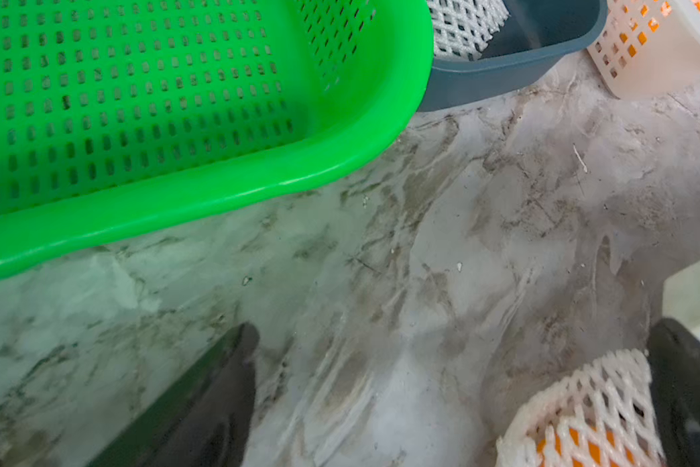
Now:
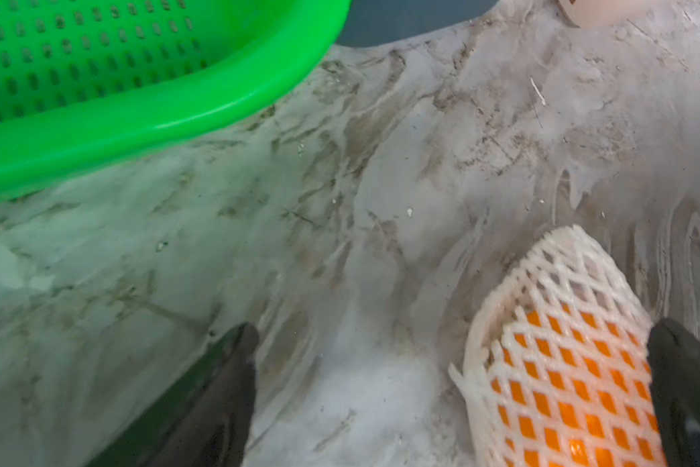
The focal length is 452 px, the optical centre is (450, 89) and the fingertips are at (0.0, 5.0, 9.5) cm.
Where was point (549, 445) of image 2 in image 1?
out of view
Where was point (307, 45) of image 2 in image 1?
[389, 124]
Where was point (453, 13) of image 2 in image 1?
[505, 86]
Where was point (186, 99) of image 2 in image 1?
[285, 165]
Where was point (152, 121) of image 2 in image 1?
[255, 183]
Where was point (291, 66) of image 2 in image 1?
[375, 141]
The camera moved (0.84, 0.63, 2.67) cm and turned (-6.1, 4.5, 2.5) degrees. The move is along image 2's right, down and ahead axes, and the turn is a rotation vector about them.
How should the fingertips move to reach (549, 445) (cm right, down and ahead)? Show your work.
Match in image 1: out of view, so can't triangulate
Depth by eye ≈ 14.7 cm
Right of the camera ≈ 3.2 cm
Down from the camera ≈ 10.8 cm
From the fingertips = (right, down, depth) - fingertips = (3.2, 10.8, 14.7) - (0.0, 5.0, 9.5) = (3.2, 5.8, 5.2) cm
Between the fingers? no
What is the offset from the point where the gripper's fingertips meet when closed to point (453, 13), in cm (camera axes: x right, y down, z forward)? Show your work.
Match in image 1: (505, 86)
Lens distortion: small, but non-square pixels can throw off triangulation
Depth by eye ≈ 24.0 cm
Right of the camera ≈ 0.2 cm
Down from the camera ≈ -3.8 cm
From the fingertips = (right, down, depth) - fingertips = (0.2, -3.8, 24.0) - (0.0, 5.0, 9.5) = (0.2, -8.8, 14.5) cm
Between the fingers? no
